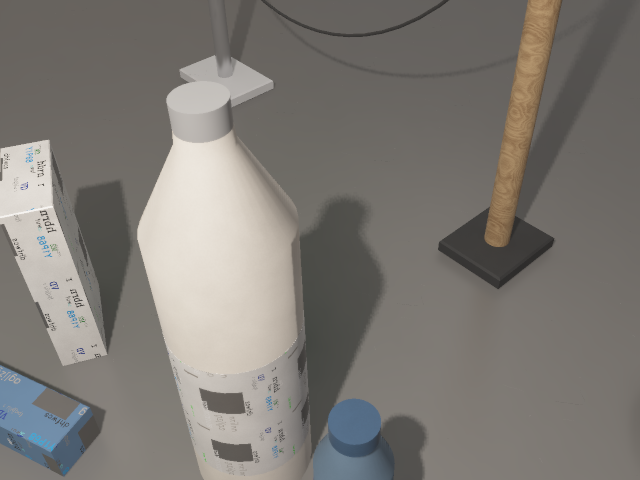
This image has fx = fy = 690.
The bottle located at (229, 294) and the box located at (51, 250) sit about nine inches from each other.
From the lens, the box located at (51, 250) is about twenty inches away.
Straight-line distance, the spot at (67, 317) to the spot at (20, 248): three inches.
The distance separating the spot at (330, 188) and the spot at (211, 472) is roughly fifteen inches.
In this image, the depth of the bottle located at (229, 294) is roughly fourteen inches.
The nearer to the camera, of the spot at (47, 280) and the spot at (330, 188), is the spot at (47, 280).
